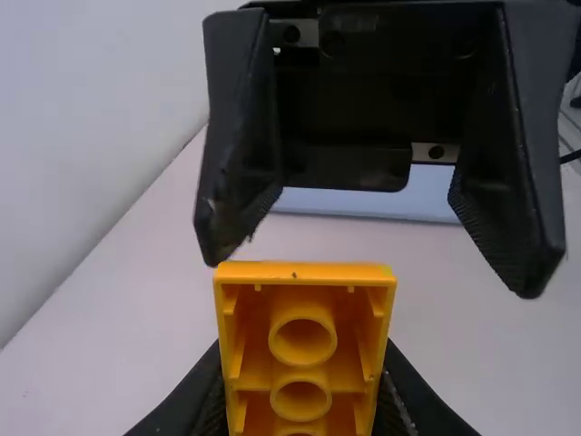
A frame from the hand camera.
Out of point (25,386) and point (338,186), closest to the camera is point (338,186).
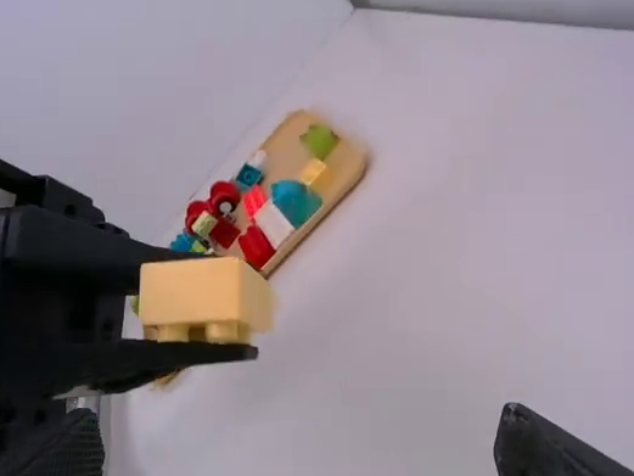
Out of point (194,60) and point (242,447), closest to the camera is point (242,447).
